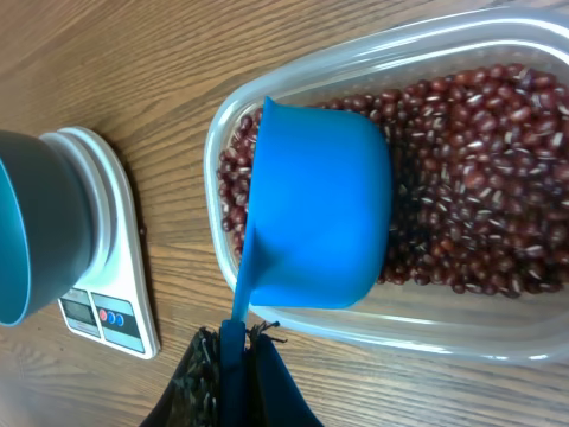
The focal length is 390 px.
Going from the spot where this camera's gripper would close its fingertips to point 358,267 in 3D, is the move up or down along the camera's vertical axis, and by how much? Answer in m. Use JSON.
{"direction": "up", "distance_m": 0.018}

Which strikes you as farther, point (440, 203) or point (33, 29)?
point (33, 29)

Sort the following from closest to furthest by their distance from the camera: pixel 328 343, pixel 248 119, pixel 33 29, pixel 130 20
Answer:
pixel 248 119 < pixel 328 343 < pixel 130 20 < pixel 33 29

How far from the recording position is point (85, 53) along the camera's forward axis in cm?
33.9

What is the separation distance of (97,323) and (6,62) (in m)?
0.329

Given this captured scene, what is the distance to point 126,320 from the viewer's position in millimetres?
343

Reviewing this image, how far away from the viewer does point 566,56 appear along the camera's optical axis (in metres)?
0.123

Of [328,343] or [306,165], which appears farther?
[328,343]

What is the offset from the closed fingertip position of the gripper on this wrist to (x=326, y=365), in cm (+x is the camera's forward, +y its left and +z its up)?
(16.5, -3.8, -6.7)

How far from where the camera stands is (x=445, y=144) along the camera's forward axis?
168 mm

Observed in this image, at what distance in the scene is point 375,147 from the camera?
0.131 m

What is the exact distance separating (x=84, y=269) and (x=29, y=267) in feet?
0.227

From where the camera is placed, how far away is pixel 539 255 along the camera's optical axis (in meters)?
0.146

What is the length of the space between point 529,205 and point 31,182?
290mm

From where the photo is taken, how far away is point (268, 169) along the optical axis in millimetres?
118

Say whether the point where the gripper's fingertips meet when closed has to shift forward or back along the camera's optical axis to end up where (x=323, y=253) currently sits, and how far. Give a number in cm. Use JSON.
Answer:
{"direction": "forward", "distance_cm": 2.5}

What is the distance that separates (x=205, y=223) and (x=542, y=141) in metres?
0.217

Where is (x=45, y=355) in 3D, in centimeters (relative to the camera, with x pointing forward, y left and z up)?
(49.7, 33.0, -19.7)

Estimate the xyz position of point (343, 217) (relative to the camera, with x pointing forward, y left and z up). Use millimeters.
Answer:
(119, -17, -1)

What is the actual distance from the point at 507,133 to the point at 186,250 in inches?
9.38

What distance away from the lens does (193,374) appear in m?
0.067

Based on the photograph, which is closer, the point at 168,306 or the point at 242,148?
the point at 242,148

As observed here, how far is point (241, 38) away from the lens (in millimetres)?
250

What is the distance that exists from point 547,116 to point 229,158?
123 millimetres

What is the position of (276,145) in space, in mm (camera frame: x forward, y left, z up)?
(121, 3, 21)

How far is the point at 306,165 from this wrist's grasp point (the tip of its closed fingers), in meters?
0.058

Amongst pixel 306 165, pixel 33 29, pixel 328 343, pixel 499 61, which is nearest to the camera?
pixel 306 165
